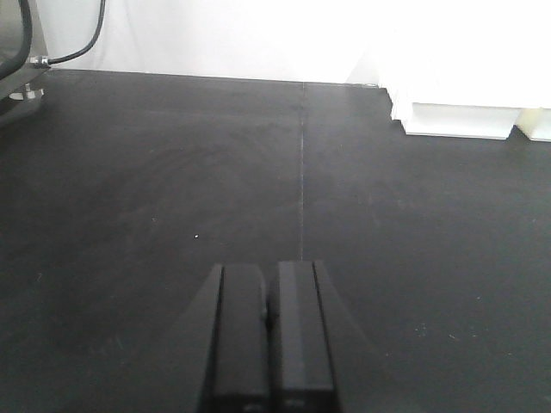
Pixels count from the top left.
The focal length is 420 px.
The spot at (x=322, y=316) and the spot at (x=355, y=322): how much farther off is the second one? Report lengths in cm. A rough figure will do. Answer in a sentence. Taking the spot at (x=322, y=316) as the reference, the spot at (x=355, y=322) is farther away by 21 cm.
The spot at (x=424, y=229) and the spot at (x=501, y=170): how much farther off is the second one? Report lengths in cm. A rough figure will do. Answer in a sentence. Taking the spot at (x=424, y=229) as the reference, the spot at (x=501, y=170) is farther away by 9 cm.
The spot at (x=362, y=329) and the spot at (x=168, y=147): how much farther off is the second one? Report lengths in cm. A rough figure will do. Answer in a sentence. Taking the spot at (x=362, y=329) as the reference, the spot at (x=168, y=147) is farther away by 23 cm.
